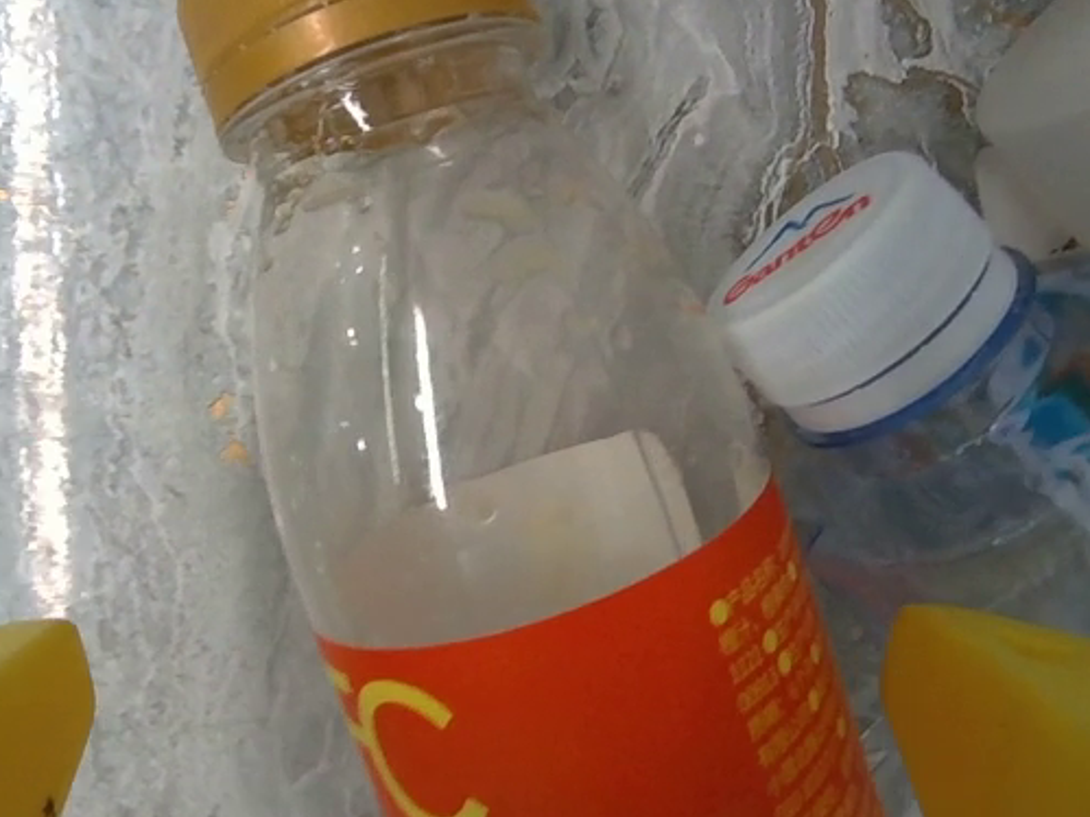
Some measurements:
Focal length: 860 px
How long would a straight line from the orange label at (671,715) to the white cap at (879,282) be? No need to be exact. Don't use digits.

five centimetres

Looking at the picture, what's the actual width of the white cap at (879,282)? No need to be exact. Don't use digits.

three centimetres

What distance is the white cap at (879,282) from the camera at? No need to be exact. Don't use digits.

nine centimetres

